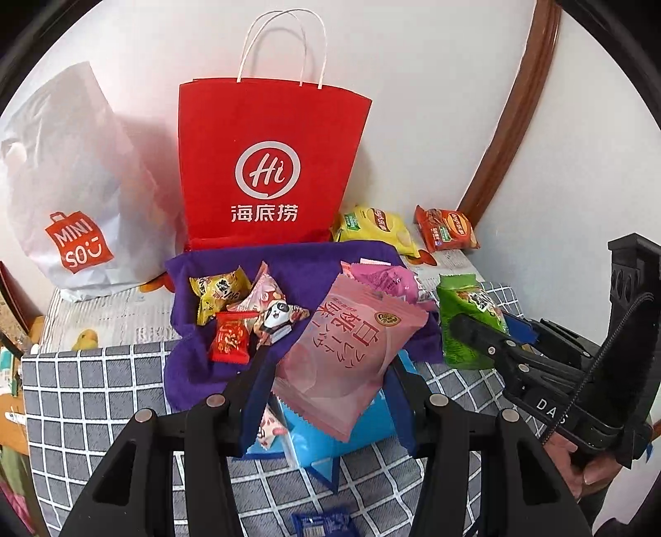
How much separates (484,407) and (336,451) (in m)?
0.255

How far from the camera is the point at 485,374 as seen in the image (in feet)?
1.094

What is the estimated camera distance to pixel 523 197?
0.482 metres

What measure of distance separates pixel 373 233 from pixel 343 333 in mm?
377

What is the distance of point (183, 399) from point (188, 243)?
26.0cm

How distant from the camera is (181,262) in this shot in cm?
31.1

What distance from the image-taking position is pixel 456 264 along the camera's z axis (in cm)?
54.2

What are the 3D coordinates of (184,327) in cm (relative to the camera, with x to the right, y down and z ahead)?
(-15.4, 4.4, 24.4)

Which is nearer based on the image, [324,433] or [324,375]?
[324,375]

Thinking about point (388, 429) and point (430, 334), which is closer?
point (388, 429)

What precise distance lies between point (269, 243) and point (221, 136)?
7.06 inches

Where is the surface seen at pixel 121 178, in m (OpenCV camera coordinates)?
(-0.226, -0.120, 0.194)

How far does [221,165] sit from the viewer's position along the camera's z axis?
0.867 ft

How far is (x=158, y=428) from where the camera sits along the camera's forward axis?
0.196ft

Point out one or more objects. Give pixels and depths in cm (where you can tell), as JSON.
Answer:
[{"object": "white plastic shopping bag", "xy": [74, 198]}, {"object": "grey checked bedspread", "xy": [95, 397]}, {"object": "red paper bag", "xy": [265, 165], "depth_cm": 28.6}, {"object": "purple cloth", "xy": [302, 264], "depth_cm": 39.9}, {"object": "pink snack packet", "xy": [351, 355], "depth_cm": 10.2}, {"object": "small dark blue packet", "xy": [322, 523]}]

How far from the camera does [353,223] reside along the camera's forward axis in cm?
44.8

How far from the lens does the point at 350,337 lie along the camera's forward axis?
106 millimetres

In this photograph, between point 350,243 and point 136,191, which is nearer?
point 136,191
